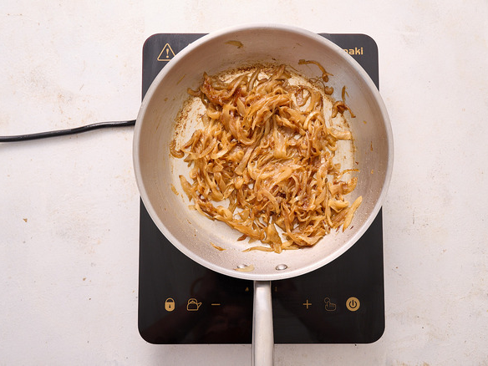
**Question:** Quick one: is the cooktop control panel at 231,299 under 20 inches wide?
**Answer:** yes

